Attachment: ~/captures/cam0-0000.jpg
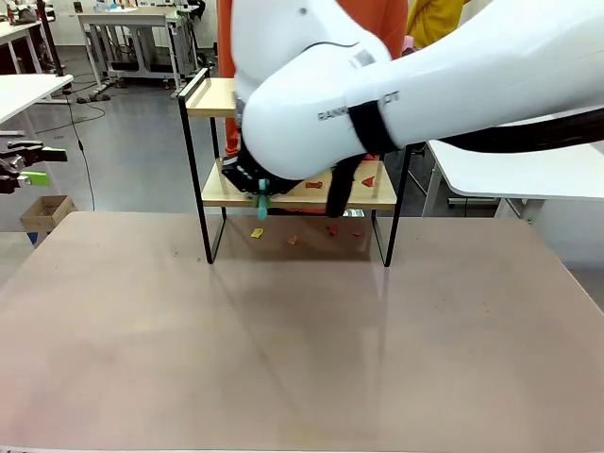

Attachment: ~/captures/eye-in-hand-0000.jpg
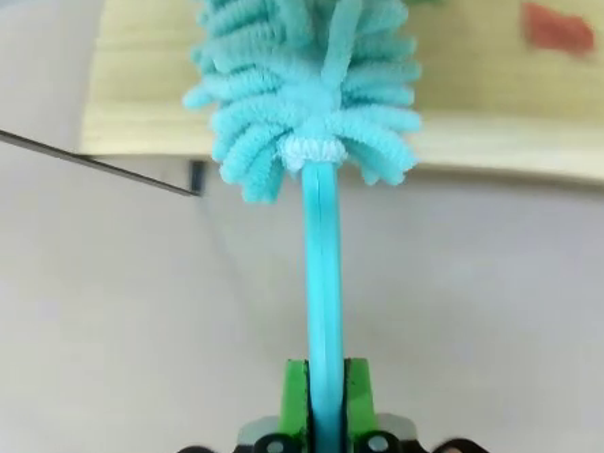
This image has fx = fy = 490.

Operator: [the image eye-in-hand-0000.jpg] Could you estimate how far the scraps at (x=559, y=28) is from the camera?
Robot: about 19.6 cm
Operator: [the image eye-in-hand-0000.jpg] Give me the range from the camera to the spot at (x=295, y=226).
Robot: about 37.3 cm
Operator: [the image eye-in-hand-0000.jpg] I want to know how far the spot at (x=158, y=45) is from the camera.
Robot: about 22.4 cm
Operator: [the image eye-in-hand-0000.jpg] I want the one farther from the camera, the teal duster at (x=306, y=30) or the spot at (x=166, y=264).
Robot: the spot at (x=166, y=264)
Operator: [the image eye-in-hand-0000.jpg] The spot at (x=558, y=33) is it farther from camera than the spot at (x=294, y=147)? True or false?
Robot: true
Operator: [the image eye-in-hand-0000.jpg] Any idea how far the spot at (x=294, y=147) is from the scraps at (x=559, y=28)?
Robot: about 15.7 cm
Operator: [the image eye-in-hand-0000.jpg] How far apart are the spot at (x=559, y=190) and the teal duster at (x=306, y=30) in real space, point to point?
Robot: about 29.5 cm
